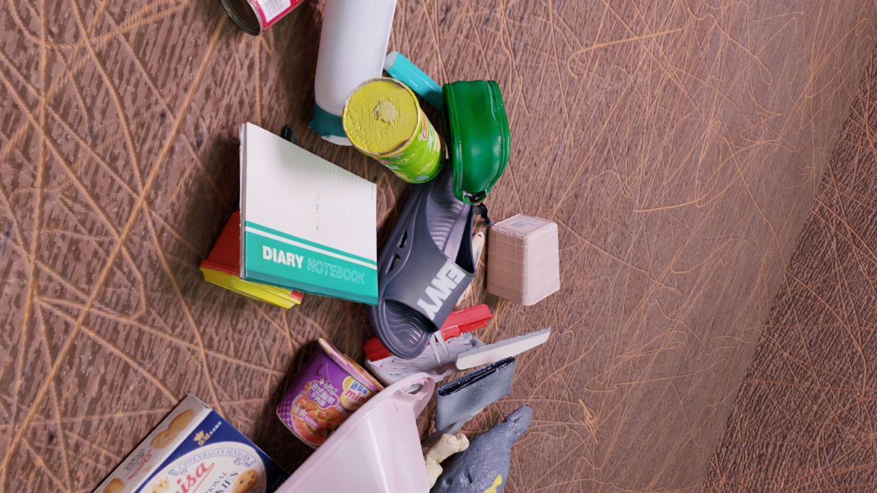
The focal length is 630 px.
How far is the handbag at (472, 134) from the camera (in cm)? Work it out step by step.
Edge pixels: (465, 80), (481, 202)
Physical size across the view ≈ 15.0 cm
Size in the image = √((481 − 465)² + (202 − 80)²) = 123 px
Distance from the camera = focal length × physical size / size in the image = 630 × 15.0 / 123 = 76.8 cm
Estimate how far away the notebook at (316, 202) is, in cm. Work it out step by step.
Edge pixels: (242, 124), (375, 304)
Physical size across the view ≈ 23.2 cm
Size in the image = √((375 − 242)² + (304 − 124)²) = 224 px
Distance from the camera = focal length × physical size / size in the image = 630 × 23.2 / 224 = 65.2 cm
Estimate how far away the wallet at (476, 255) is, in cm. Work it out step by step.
Edge pixels: (478, 231), (460, 304)
Physical size across the view ≈ 10.6 cm
Size in the image = √((478 − 460)² + (304 − 231)²) = 75 px
Distance from the camera = focal length × physical size / size in the image = 630 × 10.6 / 75 = 89.0 cm
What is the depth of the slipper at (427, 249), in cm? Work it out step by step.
Edge pixels: (452, 174), (373, 330)
Physical size across the view ≈ 21.4 cm
Size in the image = √((452 − 373)² + (330 − 174)²) = 175 px
Distance from the camera = focal length × physical size / size in the image = 630 × 21.4 / 175 = 77.0 cm
